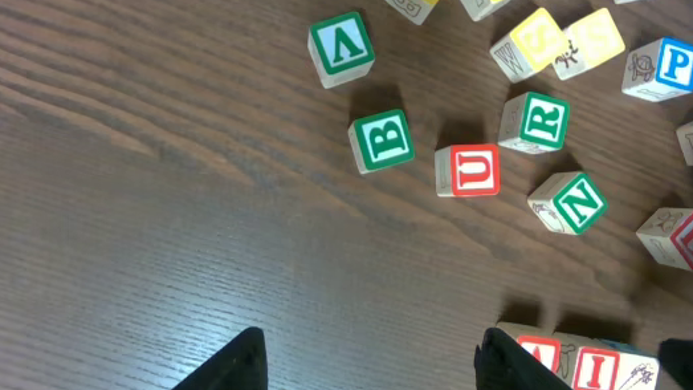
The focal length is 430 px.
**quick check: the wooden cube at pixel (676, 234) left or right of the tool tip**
right

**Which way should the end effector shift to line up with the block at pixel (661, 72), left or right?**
right

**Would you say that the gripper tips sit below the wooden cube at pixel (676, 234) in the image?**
yes

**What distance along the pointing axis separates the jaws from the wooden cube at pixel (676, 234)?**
approximately 16.9 centimeters

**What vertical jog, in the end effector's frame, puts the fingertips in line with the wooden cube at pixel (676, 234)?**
down: 6.9 centimeters

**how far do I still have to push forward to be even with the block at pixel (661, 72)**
approximately 21.3 centimeters

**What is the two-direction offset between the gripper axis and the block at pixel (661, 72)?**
right: 18.8 centimeters and up: 2.6 centimeters

